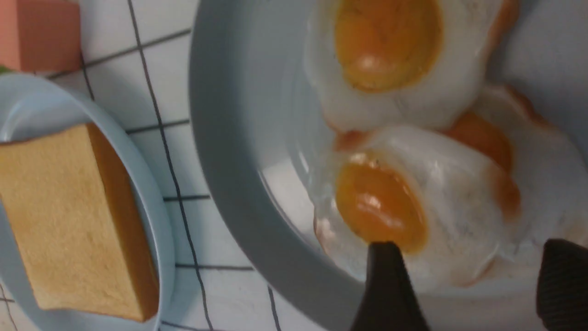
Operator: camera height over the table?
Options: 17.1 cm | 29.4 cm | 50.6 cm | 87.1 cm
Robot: 17.1 cm
